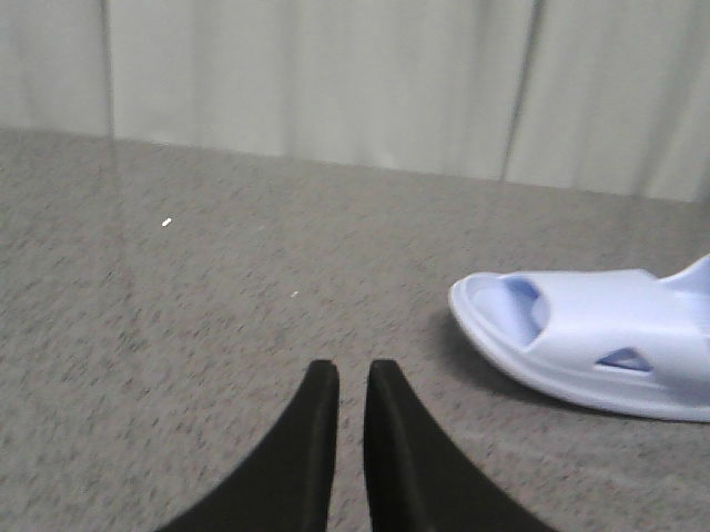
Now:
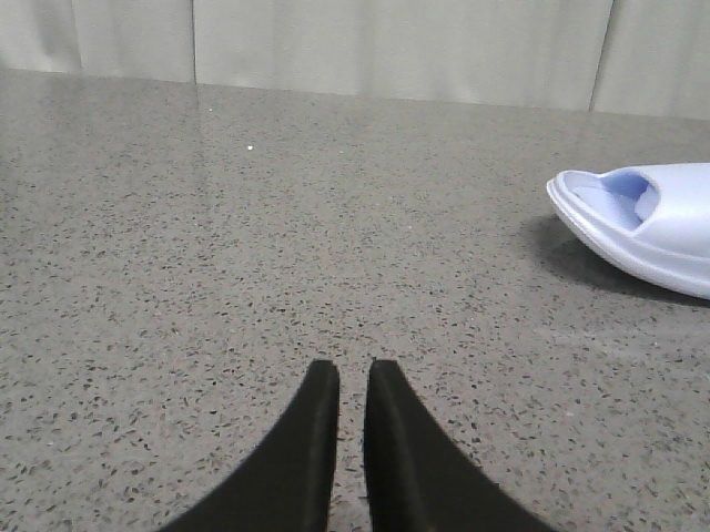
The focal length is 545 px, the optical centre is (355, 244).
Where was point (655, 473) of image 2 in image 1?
out of view
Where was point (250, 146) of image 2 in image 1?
[166, 221]
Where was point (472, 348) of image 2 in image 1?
hidden
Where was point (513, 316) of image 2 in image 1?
hidden
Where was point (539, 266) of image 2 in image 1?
[444, 368]
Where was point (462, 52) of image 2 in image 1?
[383, 122]
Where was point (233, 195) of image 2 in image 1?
[145, 284]
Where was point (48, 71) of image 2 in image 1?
out of view
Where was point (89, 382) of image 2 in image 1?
out of view
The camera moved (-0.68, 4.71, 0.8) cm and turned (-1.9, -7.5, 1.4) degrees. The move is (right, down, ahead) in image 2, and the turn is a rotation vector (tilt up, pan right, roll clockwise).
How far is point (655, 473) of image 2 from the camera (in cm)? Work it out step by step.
In image 1: out of view, so can't triangulate
Estimated depth ≈ 18.5 cm
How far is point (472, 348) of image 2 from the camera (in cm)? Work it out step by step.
In image 1: hidden, so can't triangulate
Estimated depth ≈ 23.4 cm
